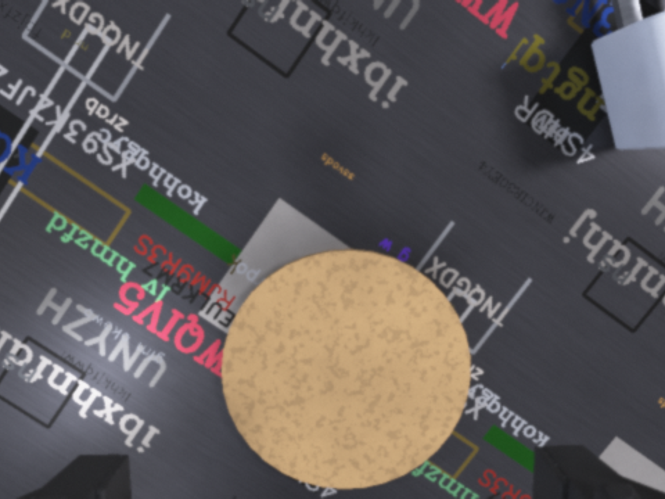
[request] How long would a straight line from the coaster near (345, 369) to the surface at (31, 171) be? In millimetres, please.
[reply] 133 mm
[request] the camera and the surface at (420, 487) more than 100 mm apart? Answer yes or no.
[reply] yes
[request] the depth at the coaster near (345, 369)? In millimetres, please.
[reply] 212 mm
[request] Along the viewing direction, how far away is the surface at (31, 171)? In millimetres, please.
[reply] 203 mm
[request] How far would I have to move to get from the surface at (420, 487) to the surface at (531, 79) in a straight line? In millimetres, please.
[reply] 158 mm
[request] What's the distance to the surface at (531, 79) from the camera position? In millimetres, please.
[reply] 200 mm
